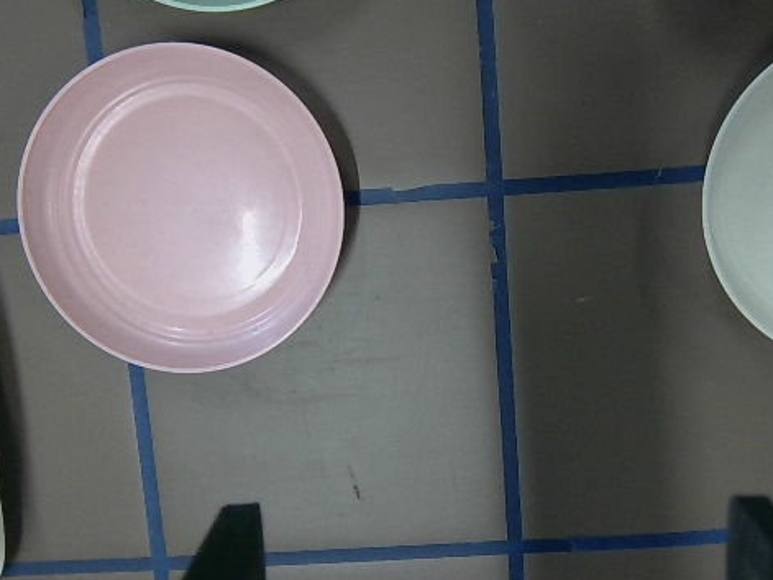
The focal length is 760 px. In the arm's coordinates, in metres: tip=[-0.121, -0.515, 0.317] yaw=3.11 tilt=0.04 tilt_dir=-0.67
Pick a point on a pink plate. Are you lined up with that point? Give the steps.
Pink plate: pixel (181, 193)
Where the gripper would land: (469, 287)
Offset right in the image ≈ -0.180 m
Offset up in the image ≈ 0.065 m
Image right, in the arm's axes = (cos(yaw), sin(yaw)) = (cos(3.11), sin(3.11)) = (-1.000, 0.032)
Image up, in the arm's axes = (-sin(yaw), cos(yaw)) = (-0.032, -1.000)
Move = offset right × image right + offset up × image up = -0.180 × (-1.000, 0.032) + 0.065 × (-0.032, -1.000) = (0.178, -0.071) m
Target = tip + move = (-0.121, -0.515) + (0.178, -0.071) = (0.057, -0.586) m
Length of the move = √(0.178² + (-0.071)²) = 0.192 m
Lined up (within 0.02 m)? 0.192 ≥ 0.02, so no
